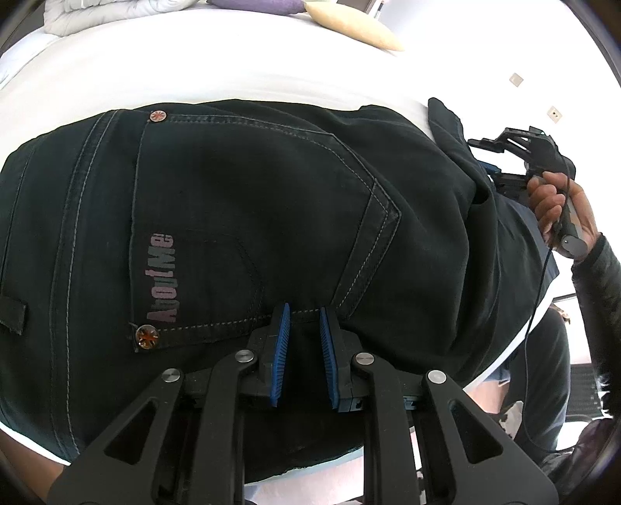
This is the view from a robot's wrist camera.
**From this vantage point, how far off is the white bed seen at [232, 70] (mm)?**
~230 millimeters

**How far from the camera would you say pixel [153, 159] is (mm)?**
~118 millimeters

**Okay, pixel [153, 326] versus pixel [329, 124]: which one's closer to the camera?**
pixel [153, 326]

**Relative to the camera, is pixel [287, 282] nearer than pixel [388, 193]?**
yes

**Range to pixel [378, 201] (mm)?**
~153 millimeters

**What's the distance to pixel [327, 241] from the camera position (mm)?**
~137 millimeters

